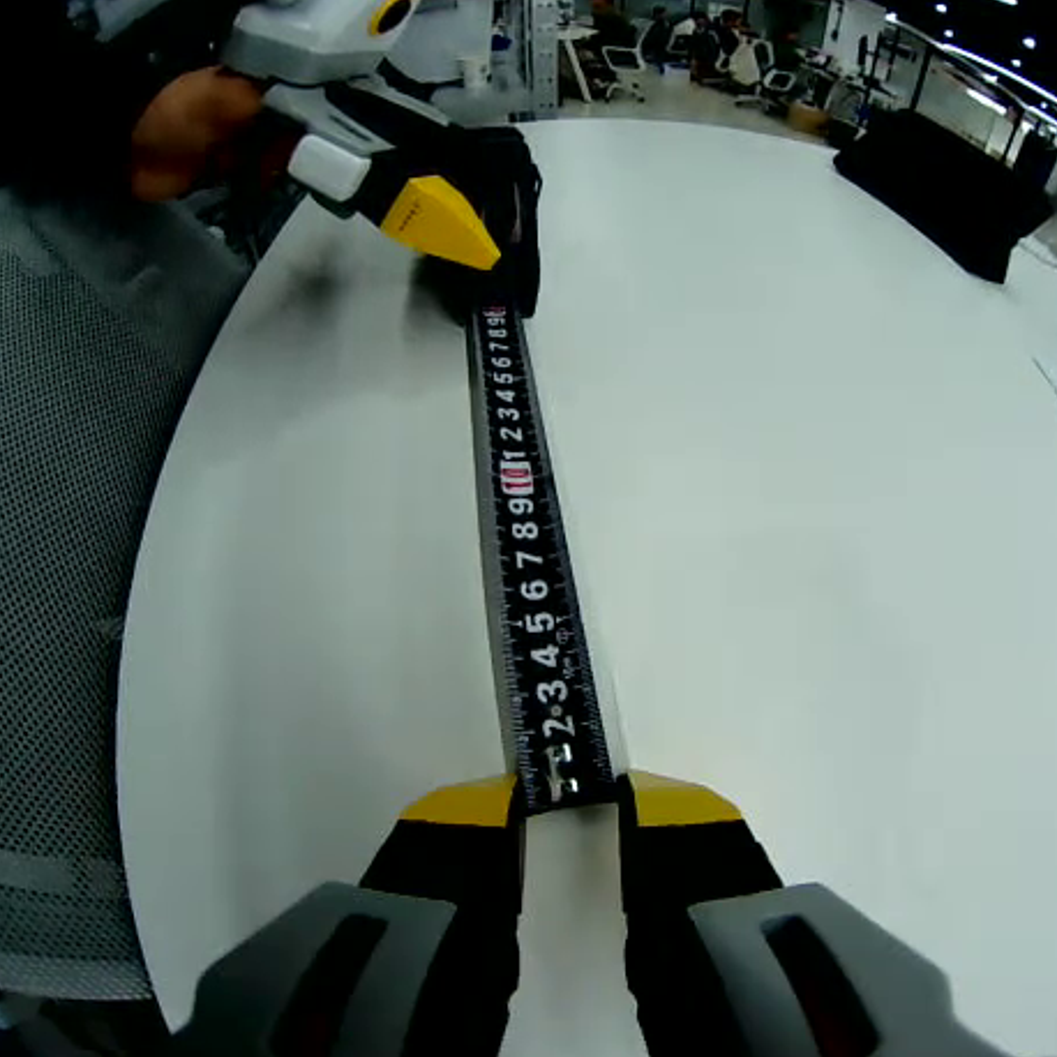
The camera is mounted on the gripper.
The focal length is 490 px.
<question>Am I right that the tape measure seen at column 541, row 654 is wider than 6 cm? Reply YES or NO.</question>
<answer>NO</answer>
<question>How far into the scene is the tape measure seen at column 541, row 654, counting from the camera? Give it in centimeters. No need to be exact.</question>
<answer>13</answer>
